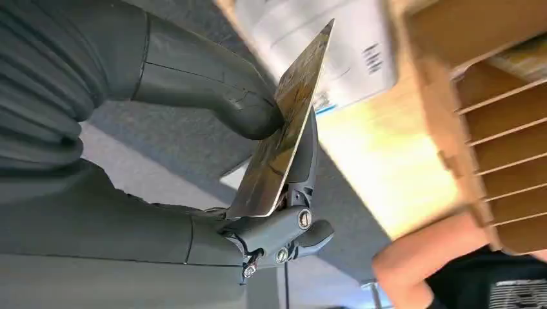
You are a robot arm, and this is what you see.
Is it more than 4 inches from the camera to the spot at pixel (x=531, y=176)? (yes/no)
Yes

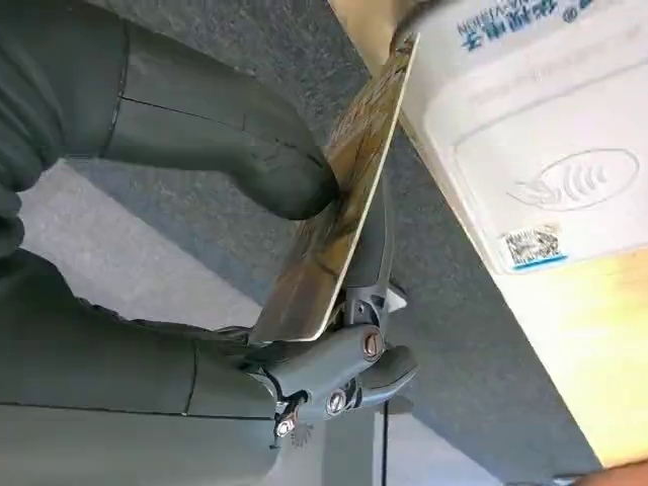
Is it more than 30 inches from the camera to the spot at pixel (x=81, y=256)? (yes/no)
Yes

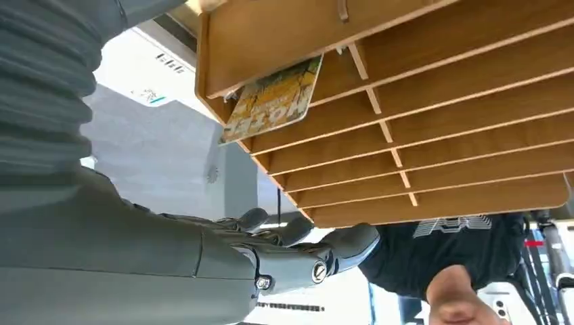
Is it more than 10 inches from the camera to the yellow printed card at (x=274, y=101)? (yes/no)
No

